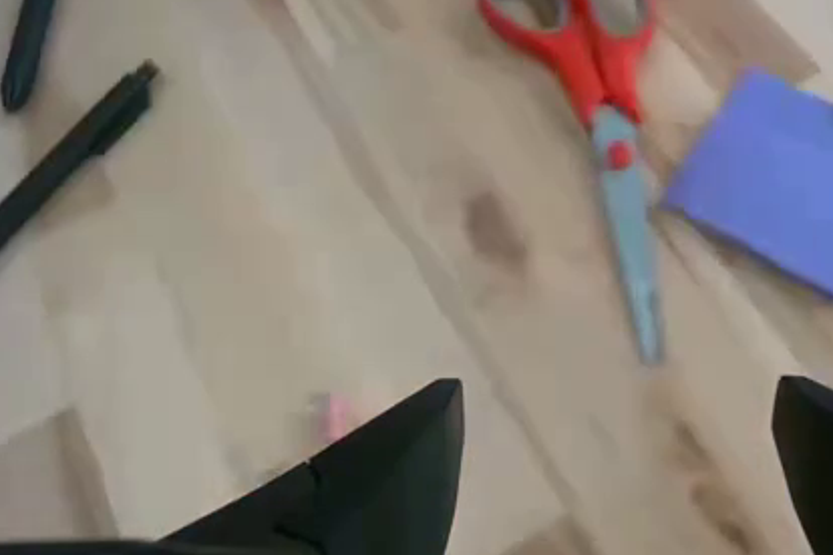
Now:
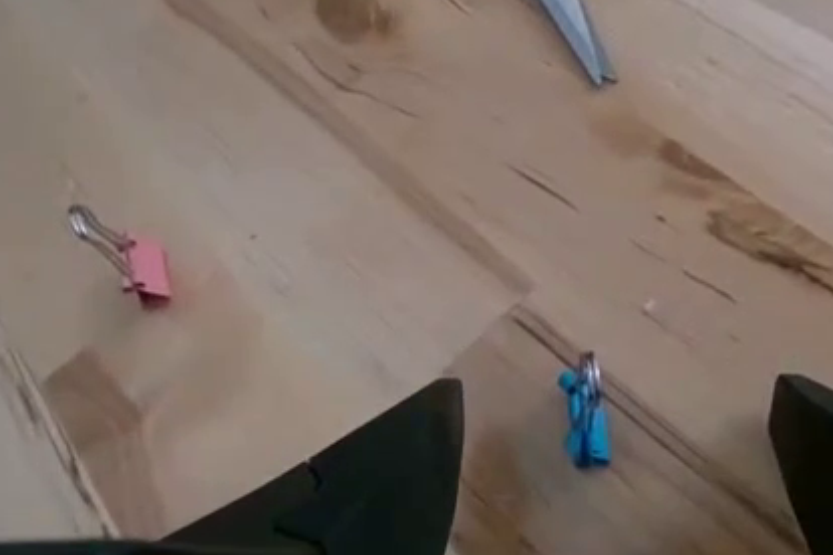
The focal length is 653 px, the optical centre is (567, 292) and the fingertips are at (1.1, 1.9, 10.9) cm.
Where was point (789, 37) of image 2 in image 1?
[780, 359]
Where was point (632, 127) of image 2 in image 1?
[664, 406]
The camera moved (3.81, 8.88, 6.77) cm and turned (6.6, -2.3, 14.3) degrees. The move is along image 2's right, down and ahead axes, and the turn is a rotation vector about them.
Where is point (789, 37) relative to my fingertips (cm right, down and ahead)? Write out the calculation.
Match in image 1: (780, 359)
Lens distortion: small
With the camera's turn undone = (780, 359) rotated by (-6.6, 2.3, -14.3) degrees = (832, 377)
Parallax in y = 377 − 37 = 340 px
Pixels from centre = 377 − 292 = 85 px
Depth = (focal length × move down − pixels from centre × move ahead) ÷ parallax = (653 × 8.88 − 85 × 6.77) ÷ 340 = (5798.64 − 575.45) ÷ 340 = 5223.19 ÷ 340 = 15.4 cm
Right of the camera = (x − centre x) × depth ÷ focal length = (789 − 567) × 15.4 ÷ 653 = 5.2 cm
Down from the camera = (y − centre y) × depth ÷ focal length = (37 − 292) × 15.4 ÷ 653 = -6.0 cm
From the fingertips = (right, down, depth) − fingertips = (5.2, -6.0, 15.4) − (1.1, 1.9, 10.9) = (4.1, -7.9, 4.5) cm
If I closed now, would that point be between the fingertips? no
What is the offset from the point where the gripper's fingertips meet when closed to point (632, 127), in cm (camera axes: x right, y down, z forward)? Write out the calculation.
Match in image 1: (664, 406)
Lens distortion: small
With the camera's turn undone = (664, 406) rotated by (-6.6, 2.3, -14.3) degrees = (729, 454)
Parallax in y = 454 − 127 = 327 px
Pixels from centre = 454 − 292 = 162 px
Depth = (focal length × move down − pixels from centre × move ahead) ÷ parallax = (653 × 8.88 − 162 × 6.77) ÷ 327 = (5798.64 − 1096.74) ÷ 327 = 4701.9 ÷ 327 = 14.4 cm
Right of the camera = (x − centre x) × depth ÷ focal length = (632 − 567) × 14.4 ÷ 653 = 1.4 cm
Down from the camera = (y − centre y) × depth ÷ focal length = (127 − 292) × 14.4 ÷ 653 = -3.6 cm
From the fingertips = (right, down, depth) − fingertips = (1.4, -3.6, 14.4) − (1.1, 1.9, 10.9) = (0.3, -5.5, 3.5) cm
If I closed now, would that point be between the fingertips? no
